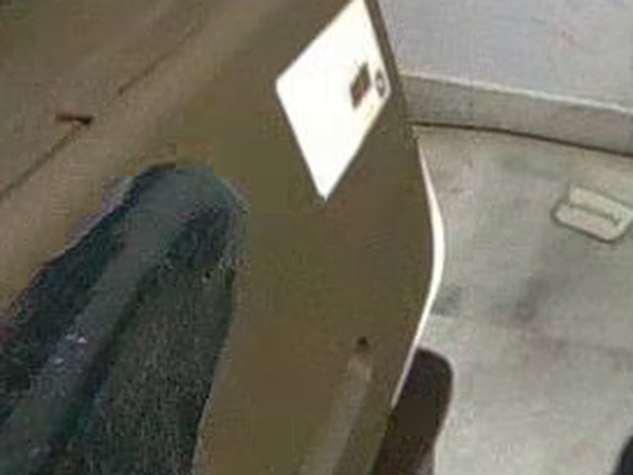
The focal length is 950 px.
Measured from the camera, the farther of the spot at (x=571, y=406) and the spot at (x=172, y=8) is the spot at (x=571, y=406).
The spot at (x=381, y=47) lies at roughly 416 mm from the camera.
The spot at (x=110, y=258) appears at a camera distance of 80 mm.
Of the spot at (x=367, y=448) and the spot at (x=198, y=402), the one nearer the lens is the spot at (x=198, y=402).
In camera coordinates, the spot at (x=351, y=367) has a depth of 375 mm.
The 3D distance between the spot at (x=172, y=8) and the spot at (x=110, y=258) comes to 275 mm.
